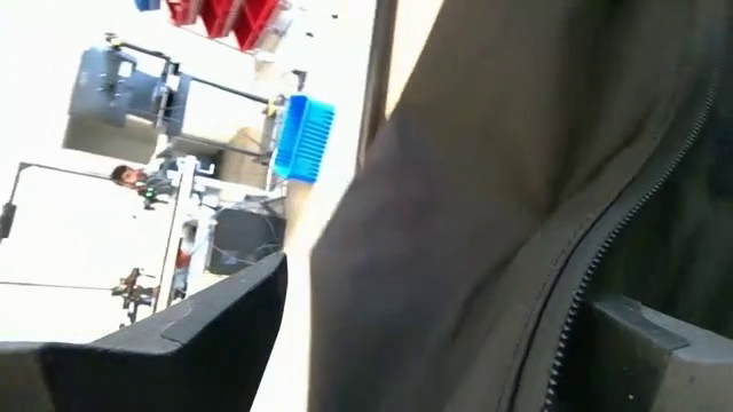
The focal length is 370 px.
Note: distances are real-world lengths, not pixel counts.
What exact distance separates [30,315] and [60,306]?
17.2cm

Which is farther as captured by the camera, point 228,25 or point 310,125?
point 228,25

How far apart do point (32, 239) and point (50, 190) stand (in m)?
0.375

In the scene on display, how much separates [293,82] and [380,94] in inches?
118.91

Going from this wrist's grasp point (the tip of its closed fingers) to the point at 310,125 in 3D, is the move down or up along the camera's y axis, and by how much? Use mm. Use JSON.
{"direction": "up", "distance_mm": 552}

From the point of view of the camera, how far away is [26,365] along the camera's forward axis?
0.035 meters

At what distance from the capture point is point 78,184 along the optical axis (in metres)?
2.818

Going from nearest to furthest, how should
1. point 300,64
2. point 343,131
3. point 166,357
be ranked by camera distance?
point 166,357
point 343,131
point 300,64

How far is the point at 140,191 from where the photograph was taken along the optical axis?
295.8 cm

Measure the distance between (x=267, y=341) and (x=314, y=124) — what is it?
2.368 meters

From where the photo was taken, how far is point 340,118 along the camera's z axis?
90.17 inches

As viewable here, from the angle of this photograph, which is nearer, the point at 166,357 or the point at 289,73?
the point at 166,357

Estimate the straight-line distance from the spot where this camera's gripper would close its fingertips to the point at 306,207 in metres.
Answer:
2.433

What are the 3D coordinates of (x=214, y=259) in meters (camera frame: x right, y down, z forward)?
(-1.097, 0.354, 2.617)

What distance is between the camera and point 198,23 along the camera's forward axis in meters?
3.412

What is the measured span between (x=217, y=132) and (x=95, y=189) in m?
1.029

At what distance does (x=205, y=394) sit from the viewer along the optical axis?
63 millimetres

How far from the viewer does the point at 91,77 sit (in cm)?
238.3

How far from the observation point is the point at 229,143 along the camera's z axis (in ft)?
10.789

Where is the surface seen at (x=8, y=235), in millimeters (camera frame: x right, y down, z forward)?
(-2549, 183, 2593)

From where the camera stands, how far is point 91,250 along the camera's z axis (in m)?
2.862

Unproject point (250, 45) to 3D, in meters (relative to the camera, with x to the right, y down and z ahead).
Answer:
(-1.129, -1.551, 3.483)

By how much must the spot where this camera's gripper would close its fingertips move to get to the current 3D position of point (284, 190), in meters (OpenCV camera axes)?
(-0.671, -0.164, 2.774)

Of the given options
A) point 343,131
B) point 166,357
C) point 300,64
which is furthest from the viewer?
point 300,64

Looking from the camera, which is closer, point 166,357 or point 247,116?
point 166,357

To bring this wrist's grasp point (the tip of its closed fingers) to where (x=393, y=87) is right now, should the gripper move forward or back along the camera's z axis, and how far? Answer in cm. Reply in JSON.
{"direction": "forward", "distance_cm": 28.7}

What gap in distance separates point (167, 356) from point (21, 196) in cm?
358.0
